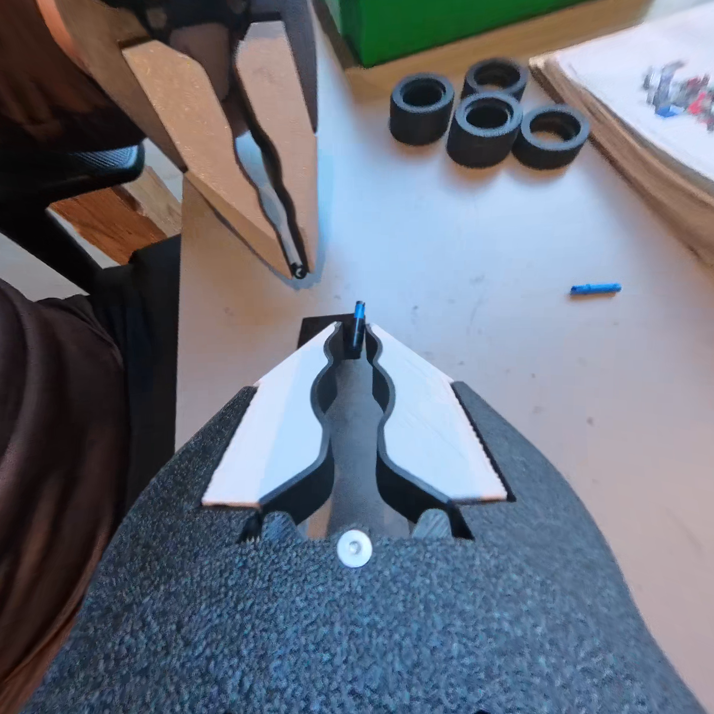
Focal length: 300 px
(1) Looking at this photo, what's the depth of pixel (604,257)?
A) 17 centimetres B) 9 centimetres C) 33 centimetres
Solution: A
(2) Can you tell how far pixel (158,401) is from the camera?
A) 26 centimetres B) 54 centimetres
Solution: A
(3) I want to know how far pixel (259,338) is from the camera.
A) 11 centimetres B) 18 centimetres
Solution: B
